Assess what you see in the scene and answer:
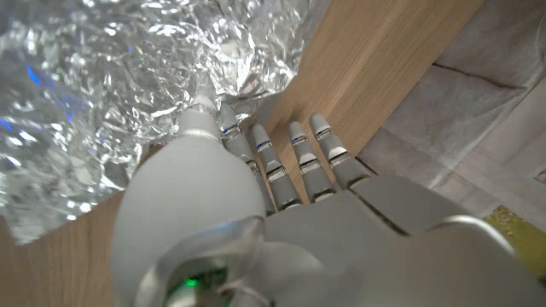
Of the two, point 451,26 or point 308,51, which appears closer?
point 308,51

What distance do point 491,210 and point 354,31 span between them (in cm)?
28.4

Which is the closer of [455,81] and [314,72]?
[314,72]

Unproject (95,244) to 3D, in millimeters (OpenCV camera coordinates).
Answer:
(-160, 73, 176)

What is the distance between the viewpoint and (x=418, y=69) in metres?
0.292

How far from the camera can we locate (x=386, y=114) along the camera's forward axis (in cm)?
33.1

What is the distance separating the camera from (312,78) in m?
0.189

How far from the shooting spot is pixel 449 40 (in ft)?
0.938

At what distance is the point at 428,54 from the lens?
0.915 ft

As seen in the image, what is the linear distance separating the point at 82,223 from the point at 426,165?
1.413 feet

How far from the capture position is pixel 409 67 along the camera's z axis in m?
0.276

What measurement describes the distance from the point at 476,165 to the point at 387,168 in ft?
0.357

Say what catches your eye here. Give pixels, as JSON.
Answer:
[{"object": "foil", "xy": [129, 85]}]

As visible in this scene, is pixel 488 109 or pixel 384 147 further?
pixel 384 147

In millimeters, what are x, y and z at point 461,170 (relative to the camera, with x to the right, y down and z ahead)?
(276, 17, 273)

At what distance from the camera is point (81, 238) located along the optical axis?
164 millimetres

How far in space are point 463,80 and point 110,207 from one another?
17.89 inches

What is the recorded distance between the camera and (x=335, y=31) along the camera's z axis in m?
0.169
